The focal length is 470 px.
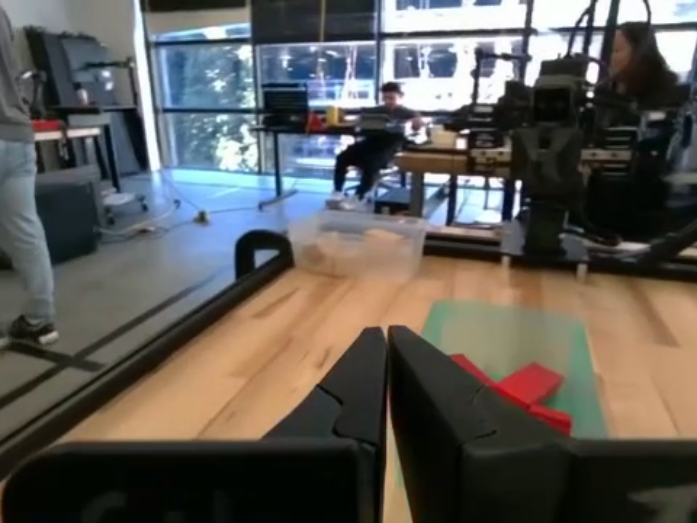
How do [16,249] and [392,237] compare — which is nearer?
[392,237]

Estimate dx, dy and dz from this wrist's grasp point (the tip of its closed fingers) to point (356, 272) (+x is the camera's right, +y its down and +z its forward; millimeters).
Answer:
(2, -5, 561)

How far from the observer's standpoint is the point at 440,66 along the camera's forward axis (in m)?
4.432

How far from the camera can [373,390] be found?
0.073 metres

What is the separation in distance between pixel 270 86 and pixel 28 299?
3.155 m

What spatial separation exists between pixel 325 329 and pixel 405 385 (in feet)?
1.474

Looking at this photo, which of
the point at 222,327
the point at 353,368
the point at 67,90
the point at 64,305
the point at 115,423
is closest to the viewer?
the point at 353,368

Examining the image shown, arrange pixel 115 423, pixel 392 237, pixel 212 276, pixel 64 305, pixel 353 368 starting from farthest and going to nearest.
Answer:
pixel 212 276, pixel 64 305, pixel 392 237, pixel 115 423, pixel 353 368

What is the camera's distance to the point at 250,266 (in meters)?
0.735

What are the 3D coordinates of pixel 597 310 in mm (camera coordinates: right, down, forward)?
(306, 60, 579)

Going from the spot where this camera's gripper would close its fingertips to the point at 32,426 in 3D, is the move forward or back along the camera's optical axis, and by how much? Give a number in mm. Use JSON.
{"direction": "forward", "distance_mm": 234}

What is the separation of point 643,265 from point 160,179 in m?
5.558

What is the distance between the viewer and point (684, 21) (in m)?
3.823

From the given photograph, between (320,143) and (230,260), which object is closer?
(230,260)

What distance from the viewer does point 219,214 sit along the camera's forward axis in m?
4.514

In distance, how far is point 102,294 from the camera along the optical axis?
9.091 ft

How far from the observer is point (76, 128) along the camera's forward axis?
135.59 inches

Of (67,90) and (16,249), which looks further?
(67,90)

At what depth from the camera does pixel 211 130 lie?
5.283 meters

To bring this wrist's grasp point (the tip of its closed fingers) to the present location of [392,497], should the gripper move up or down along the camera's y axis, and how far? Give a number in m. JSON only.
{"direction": "down", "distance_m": 0.133}

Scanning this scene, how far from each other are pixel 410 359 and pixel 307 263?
612 millimetres

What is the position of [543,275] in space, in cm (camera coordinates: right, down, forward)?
(28.3, 2.0, 68.6)

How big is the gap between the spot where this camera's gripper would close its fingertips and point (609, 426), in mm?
347

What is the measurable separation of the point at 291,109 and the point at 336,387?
4795mm

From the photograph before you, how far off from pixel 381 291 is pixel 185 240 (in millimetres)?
3443

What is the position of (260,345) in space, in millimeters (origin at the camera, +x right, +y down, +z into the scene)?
(-92, 87, 490)

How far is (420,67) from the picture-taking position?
4.482 metres
